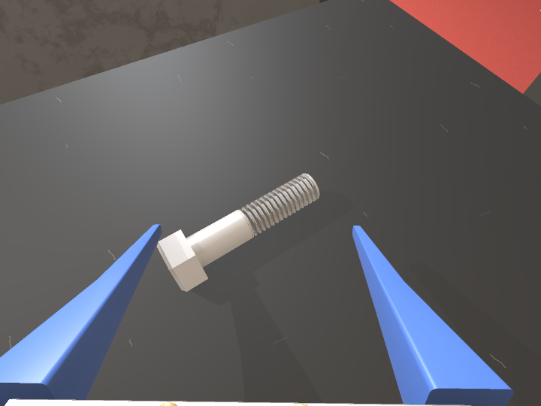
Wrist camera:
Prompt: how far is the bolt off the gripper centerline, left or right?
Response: The lateral shift required before the jaws line up with the bolt is 0.5 inches left.

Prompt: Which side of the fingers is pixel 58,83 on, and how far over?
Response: The left/right displacement of pixel 58,83 relative to the tool tip is 9.7 inches left.

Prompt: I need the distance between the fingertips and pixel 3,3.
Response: Distance from the claw tips to pixel 3,3 is estimated at 13.5 inches.

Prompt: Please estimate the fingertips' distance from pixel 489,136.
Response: Distance from the fingertips to pixel 489,136: 8.2 inches.

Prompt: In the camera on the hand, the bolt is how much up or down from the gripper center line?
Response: In tool coordinates, the vertical delta from the gripper's pointing axis to the bolt is 0.3 inches down.

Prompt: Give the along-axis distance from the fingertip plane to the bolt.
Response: The bolt lies ahead of the gripper tips, along the gripper axis, by 0.3 inches.

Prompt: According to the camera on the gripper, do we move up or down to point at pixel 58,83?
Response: To aim directly at pixel 58,83, the end effector must shift, in its own camera frame, up.

